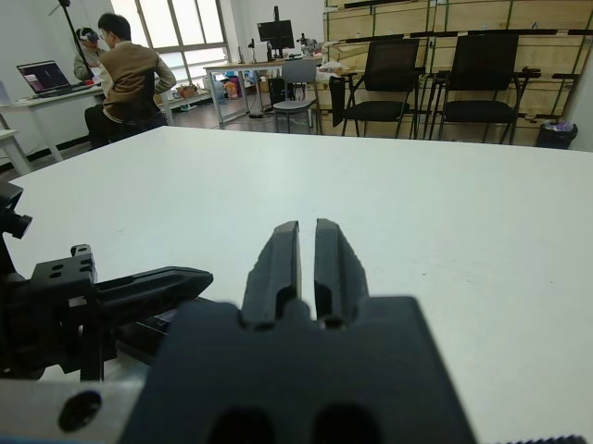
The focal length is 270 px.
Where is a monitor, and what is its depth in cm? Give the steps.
Pixel: (44, 76)
Opposite edges: (40, 62), (46, 91)
Apparent span = √((46 − 40)² + (91 − 62)²) = 30 px
Real span ≈ 25.2 cm
Distance = focal length × real span / apparent span = 270 × 25.2 / 30 = 226.8 cm
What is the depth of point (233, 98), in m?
5.016
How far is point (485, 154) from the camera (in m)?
0.491
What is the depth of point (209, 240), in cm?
34.3
